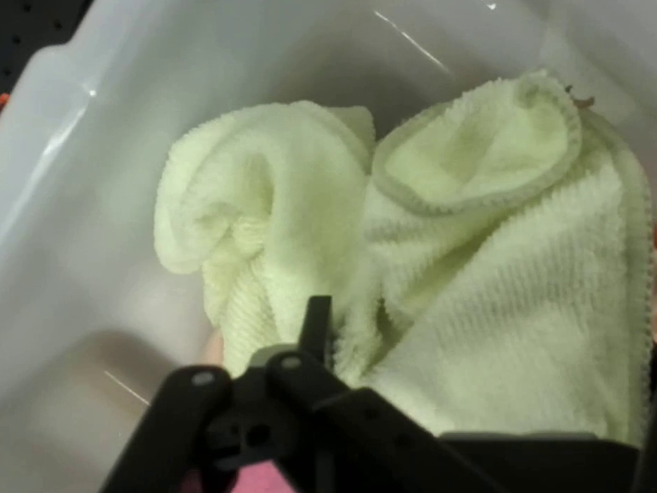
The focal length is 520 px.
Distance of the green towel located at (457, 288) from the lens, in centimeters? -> 13.0cm
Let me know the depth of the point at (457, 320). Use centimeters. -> 13.0cm
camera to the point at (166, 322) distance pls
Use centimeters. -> 25.5cm
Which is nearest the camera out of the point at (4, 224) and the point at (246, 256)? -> the point at (4, 224)
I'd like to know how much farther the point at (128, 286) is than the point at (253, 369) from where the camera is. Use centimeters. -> 11.7cm
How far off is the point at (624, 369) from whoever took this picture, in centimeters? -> 12.5cm
